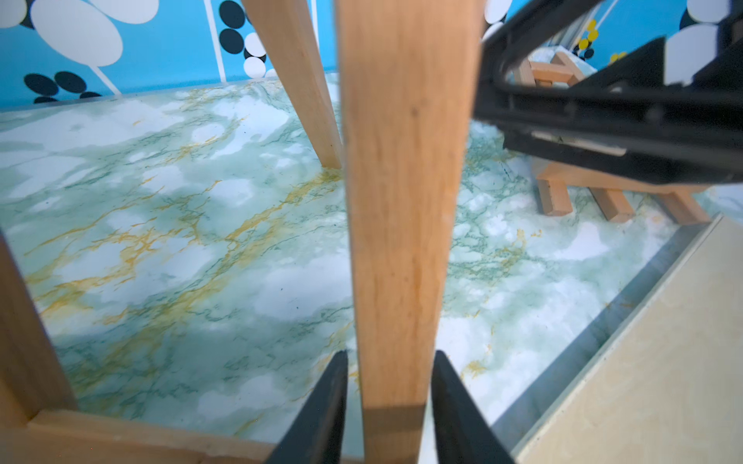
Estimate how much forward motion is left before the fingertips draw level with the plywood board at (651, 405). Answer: 3.1 centimetres
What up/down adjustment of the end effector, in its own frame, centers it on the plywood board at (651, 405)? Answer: 8.1 centimetres down
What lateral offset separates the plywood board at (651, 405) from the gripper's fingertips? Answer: 16.5 centimetres right
